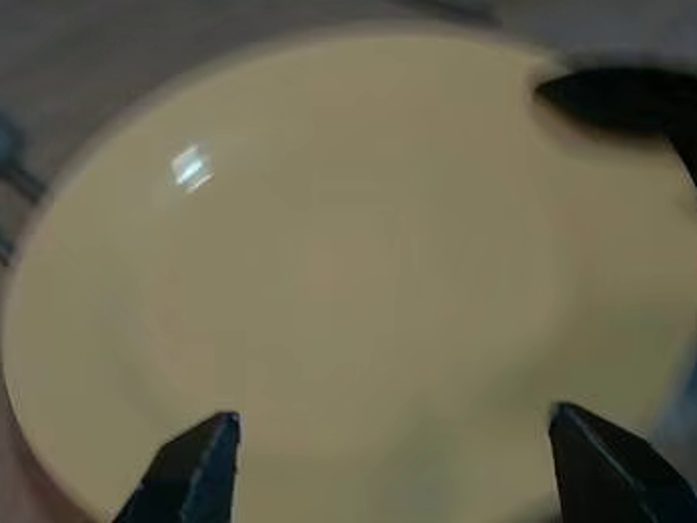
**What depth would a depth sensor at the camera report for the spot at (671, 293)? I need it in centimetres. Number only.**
22.6

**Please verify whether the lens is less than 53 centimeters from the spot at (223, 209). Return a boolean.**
true

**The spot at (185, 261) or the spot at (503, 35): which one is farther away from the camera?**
spot at (503, 35)

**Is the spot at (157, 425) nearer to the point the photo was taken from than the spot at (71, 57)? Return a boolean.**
true

